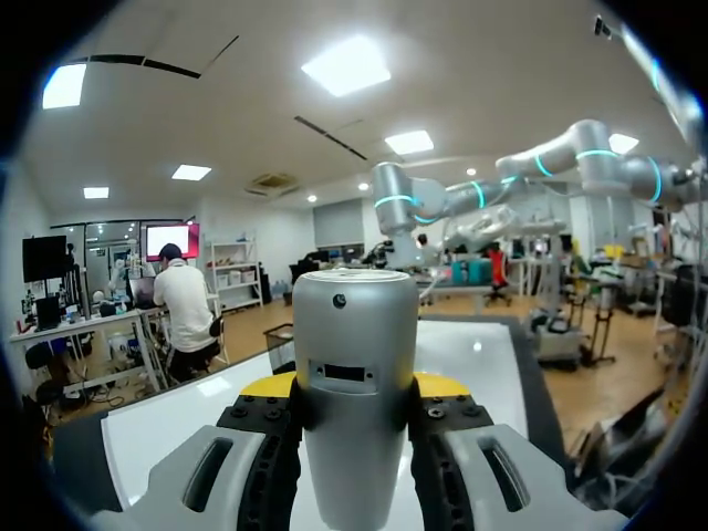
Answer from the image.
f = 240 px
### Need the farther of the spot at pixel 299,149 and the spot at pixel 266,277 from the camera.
the spot at pixel 266,277

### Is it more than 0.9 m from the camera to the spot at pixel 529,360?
no

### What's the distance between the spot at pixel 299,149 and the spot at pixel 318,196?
about 2.37 m

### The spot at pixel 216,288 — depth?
about 4.05 m

